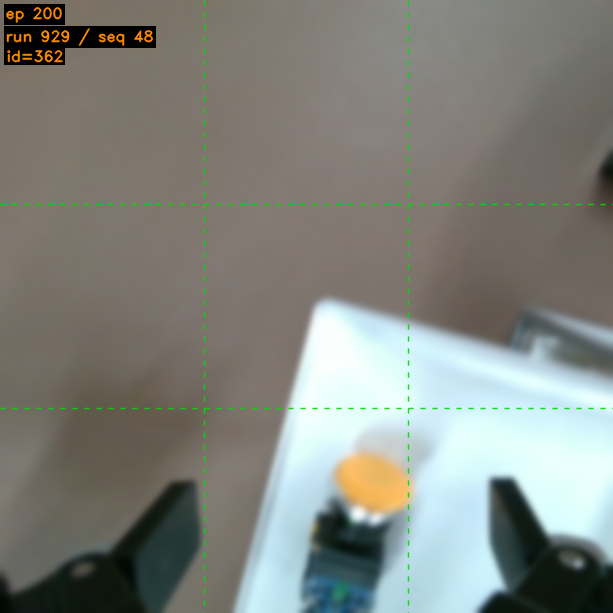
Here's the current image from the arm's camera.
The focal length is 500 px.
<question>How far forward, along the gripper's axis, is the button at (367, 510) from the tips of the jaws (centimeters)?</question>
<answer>Approx. 6.4 centimeters</answer>
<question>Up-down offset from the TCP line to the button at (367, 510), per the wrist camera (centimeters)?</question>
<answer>4.3 centimeters down</answer>
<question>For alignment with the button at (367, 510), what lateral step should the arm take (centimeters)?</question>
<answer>0.7 centimeters to the right</answer>
